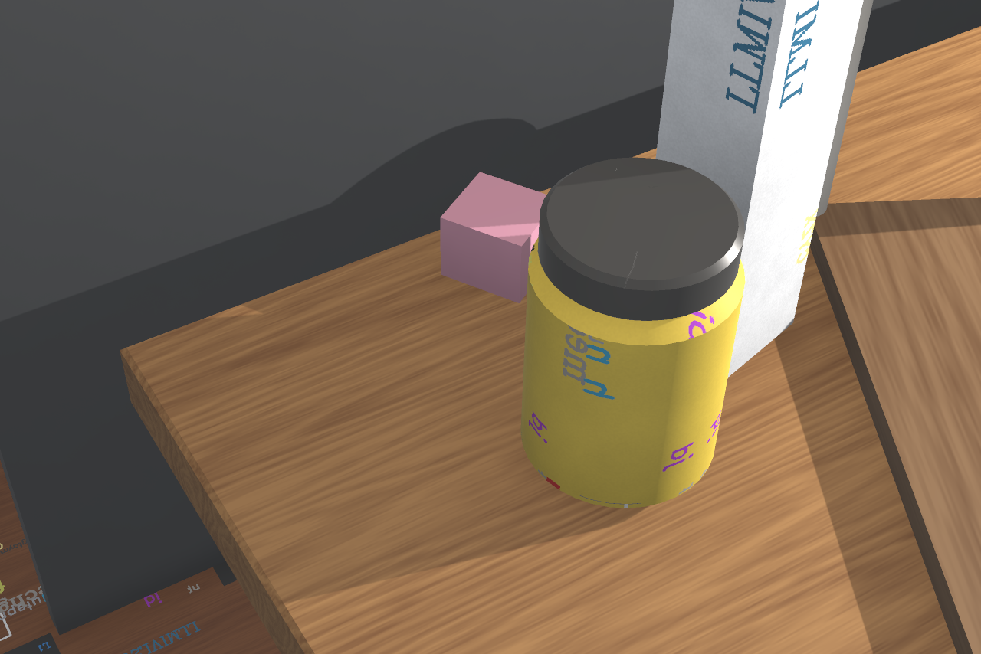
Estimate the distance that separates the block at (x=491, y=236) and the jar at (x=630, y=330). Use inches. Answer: about 4.7 in
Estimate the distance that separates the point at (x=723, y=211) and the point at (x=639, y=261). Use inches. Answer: about 1.3 in
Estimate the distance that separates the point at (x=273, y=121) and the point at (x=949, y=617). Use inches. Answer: about 24.4 in
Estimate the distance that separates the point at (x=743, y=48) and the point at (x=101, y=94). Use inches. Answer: about 21.3 in
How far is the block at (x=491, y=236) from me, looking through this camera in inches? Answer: about 20.3 in
